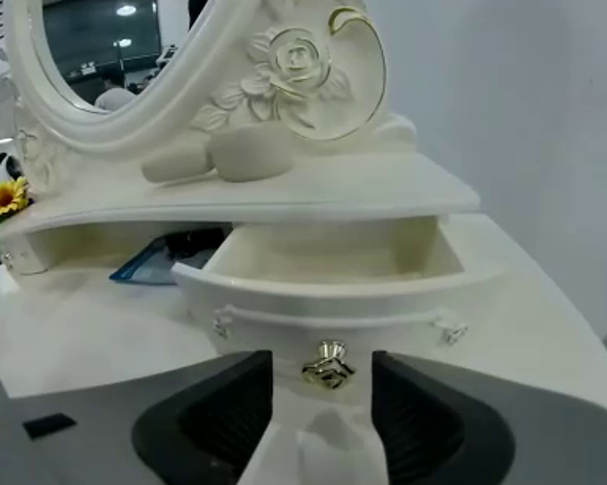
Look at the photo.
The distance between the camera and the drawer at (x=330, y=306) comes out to 10 cm.
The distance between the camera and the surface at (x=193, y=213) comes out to 16 cm.
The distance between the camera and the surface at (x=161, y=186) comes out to 22 cm.
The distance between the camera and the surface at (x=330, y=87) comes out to 20 cm.
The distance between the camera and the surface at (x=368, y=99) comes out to 21 cm.
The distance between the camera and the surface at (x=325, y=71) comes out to 19 cm.
